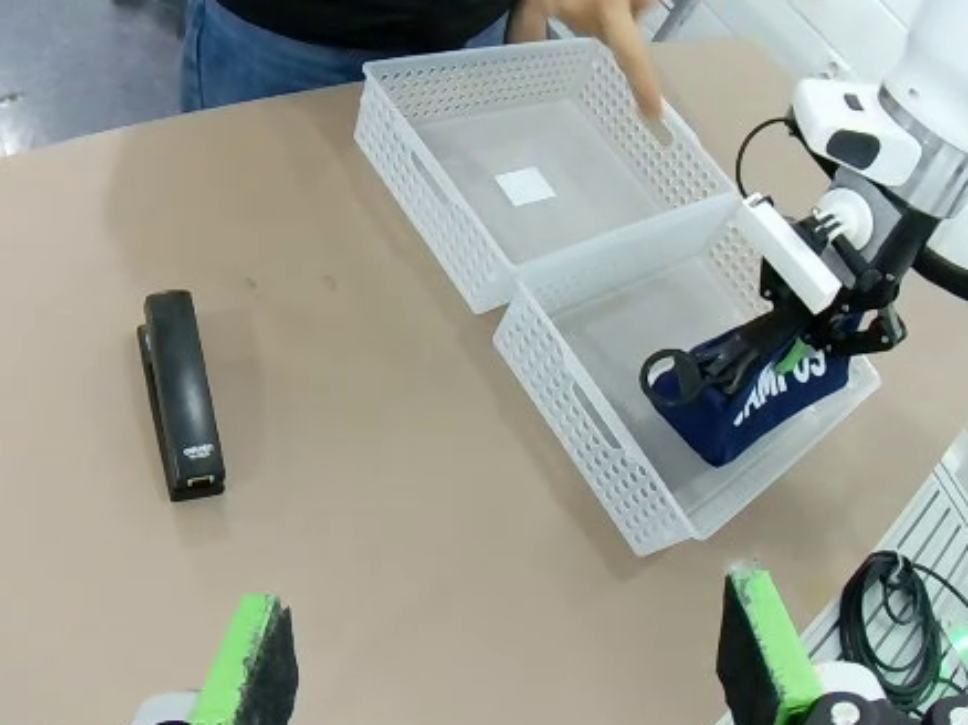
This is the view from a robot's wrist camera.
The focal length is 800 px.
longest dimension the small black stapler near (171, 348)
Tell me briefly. Around 4.7 inches, longest side.
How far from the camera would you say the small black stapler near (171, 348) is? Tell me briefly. Roughly 16.8 inches.
